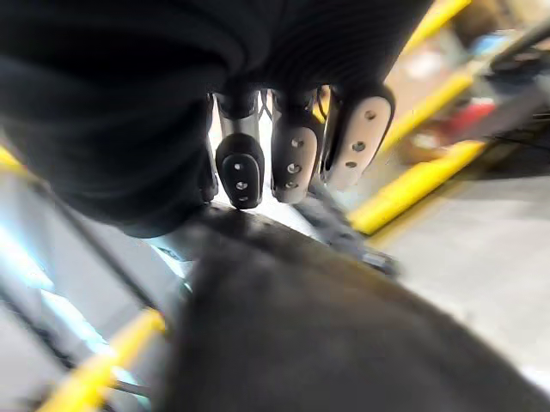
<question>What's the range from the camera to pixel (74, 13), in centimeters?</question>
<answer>Estimated at 3.8 cm.</answer>
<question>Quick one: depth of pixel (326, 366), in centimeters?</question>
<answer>About 5.3 cm from the camera.</answer>
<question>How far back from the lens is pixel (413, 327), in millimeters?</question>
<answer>63 mm from the camera.</answer>
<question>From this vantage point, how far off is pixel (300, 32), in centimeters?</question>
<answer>I'd estimate 4.9 cm.</answer>
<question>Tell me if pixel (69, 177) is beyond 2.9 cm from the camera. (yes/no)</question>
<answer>Yes.</answer>
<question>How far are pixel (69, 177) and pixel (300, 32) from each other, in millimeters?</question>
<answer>Approximately 69 mm.</answer>
